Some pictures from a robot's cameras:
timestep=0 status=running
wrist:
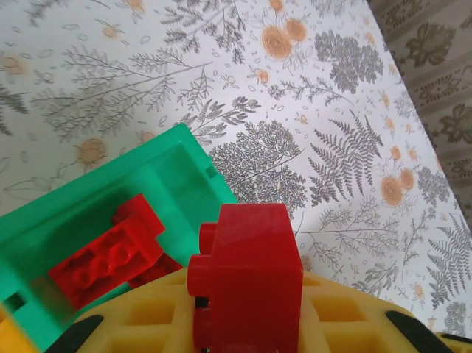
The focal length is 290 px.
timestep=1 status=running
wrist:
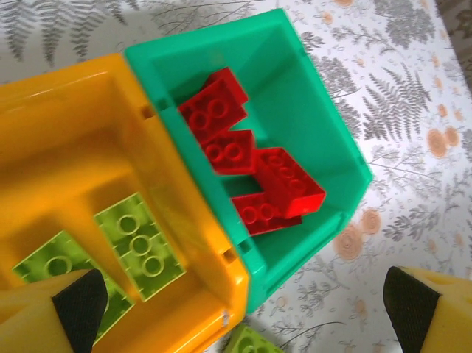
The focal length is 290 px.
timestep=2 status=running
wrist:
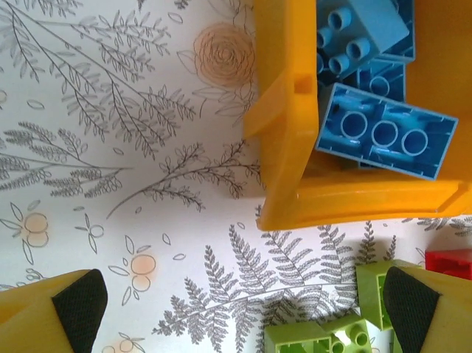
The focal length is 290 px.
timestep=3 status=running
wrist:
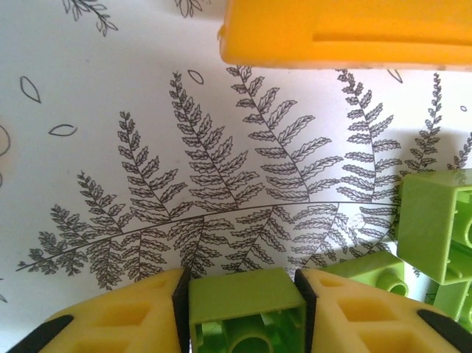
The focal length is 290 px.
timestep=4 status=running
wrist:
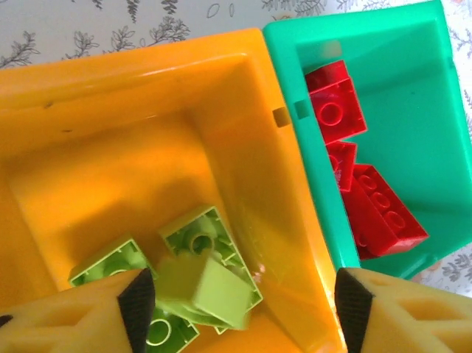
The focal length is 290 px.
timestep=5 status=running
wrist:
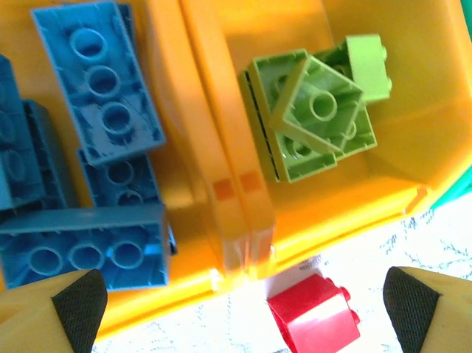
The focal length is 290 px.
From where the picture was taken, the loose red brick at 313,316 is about 15.9 centimeters away.
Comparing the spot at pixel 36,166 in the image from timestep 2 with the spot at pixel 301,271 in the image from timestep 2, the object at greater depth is the spot at pixel 301,271 in the image from timestep 2.
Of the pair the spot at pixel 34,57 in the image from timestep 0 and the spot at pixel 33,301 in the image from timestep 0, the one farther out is the spot at pixel 34,57 in the image from timestep 0.
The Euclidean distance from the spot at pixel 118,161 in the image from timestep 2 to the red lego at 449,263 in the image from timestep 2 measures 20.7 centimeters.
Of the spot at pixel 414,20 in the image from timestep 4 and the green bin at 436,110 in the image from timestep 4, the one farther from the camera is the green bin at 436,110 in the image from timestep 4.
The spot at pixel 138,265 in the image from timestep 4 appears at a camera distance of 13.8 centimeters.
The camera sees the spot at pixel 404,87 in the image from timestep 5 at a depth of 15.5 centimeters.
